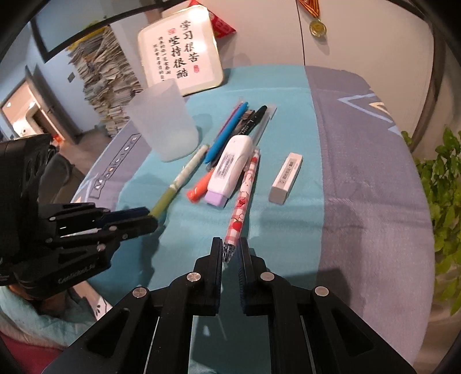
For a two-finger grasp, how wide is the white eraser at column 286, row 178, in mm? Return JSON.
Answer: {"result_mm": 18}
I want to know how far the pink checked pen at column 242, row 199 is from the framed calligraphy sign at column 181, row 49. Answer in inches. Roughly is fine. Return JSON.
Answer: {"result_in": 16}
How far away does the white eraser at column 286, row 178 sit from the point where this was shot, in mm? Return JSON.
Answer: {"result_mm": 163}
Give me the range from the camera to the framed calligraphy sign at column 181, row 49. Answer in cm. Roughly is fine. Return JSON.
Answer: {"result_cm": 30}
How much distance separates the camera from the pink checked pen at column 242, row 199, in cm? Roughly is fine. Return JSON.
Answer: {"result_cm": 15}
